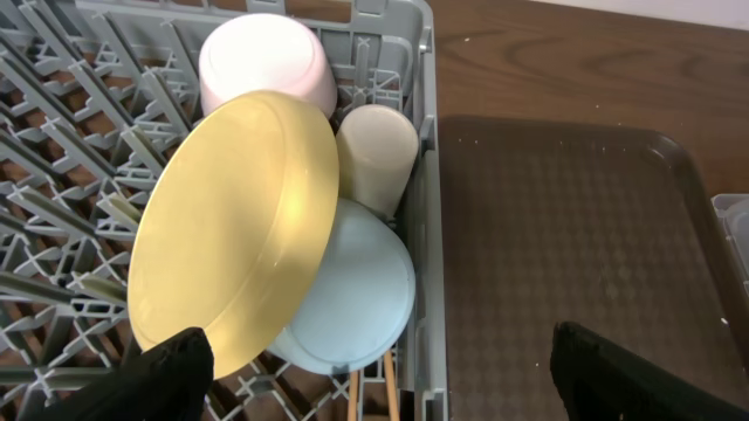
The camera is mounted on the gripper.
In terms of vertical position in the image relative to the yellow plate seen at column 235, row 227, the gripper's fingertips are further down.
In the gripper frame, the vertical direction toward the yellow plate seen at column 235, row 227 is down.
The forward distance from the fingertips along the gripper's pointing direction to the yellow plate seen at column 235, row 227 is 100 millimeters.
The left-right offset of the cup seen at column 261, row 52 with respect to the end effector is 90 millimeters to the left.
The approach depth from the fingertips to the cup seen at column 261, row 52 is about 249 millimeters.
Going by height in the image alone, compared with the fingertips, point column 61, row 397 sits lower.
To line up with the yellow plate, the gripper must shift left.
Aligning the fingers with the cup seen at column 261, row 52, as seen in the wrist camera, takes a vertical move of 54 millimeters up.
